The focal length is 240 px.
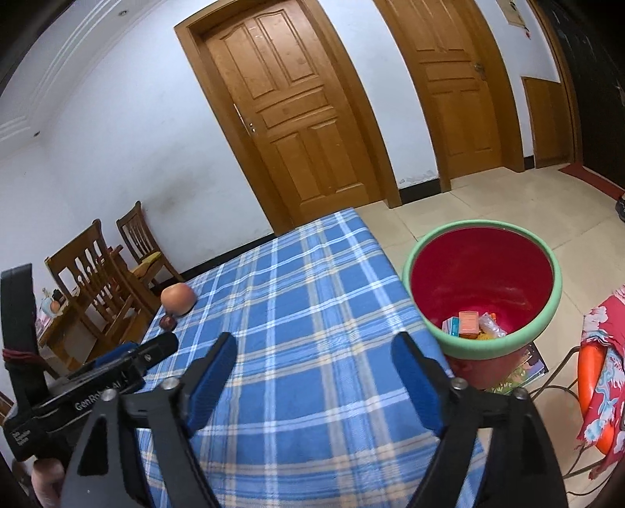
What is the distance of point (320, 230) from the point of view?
0.493m

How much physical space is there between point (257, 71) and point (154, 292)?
217.3 centimetres

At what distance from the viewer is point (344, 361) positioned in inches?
9.26

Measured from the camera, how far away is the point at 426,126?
1.316 metres

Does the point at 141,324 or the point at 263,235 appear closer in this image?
the point at 141,324

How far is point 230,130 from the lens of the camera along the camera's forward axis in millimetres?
1357

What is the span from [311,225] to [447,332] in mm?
371

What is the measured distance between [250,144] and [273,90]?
46.6cm

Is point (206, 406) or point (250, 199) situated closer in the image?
point (206, 406)

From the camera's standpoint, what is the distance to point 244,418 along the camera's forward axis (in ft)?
0.716

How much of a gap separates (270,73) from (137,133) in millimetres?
1135

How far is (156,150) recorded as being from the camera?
1383 millimetres

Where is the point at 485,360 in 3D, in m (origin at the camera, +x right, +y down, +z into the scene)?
(0.201, 0.103, 0.212)

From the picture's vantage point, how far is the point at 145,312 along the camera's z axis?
106.8 centimetres

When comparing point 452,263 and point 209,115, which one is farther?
point 209,115

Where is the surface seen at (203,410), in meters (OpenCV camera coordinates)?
(-0.036, 0.046, 0.064)

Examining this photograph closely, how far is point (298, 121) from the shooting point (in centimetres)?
153.6
